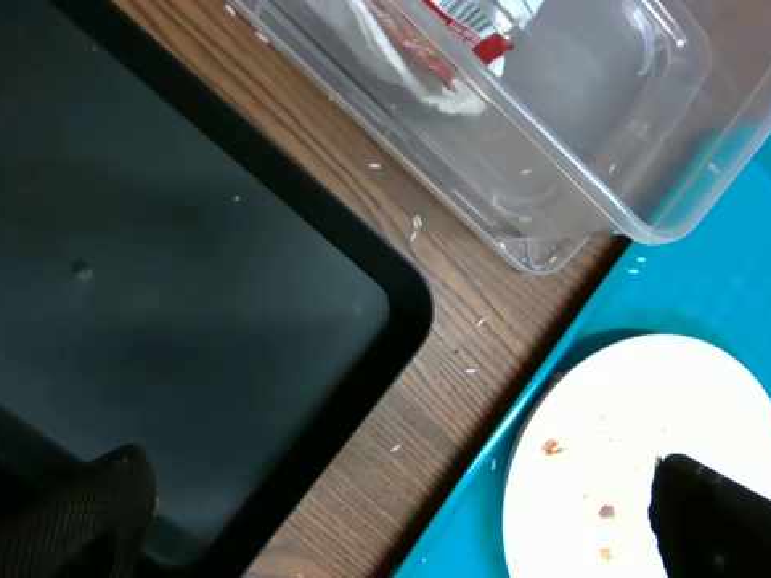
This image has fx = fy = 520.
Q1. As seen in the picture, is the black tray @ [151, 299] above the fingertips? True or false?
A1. True.

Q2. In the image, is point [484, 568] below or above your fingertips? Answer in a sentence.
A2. In the image, point [484, 568] is below the fingertips.

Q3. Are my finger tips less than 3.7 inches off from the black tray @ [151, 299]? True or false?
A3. False.

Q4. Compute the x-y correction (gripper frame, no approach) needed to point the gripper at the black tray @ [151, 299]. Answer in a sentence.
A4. Aligning the claw with the black tray @ [151, 299] in the gripper's own frame takes 4.6 inches to the left and 1.4 inches down.

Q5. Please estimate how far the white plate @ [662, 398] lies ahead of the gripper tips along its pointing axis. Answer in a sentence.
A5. Moving straight along its axis, the tool tip reaches the level of the white plate @ [662, 398] after 6.7 inches.

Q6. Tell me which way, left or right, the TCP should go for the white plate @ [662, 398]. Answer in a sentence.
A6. In this image, the white plate @ [662, 398] sits on the gripper's right.

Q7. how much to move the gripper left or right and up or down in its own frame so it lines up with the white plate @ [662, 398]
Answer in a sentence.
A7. The in-plane displacement from the gripper axis to the white plate @ [662, 398] amounts to 5.9 inches to the right and 4.6 inches down.

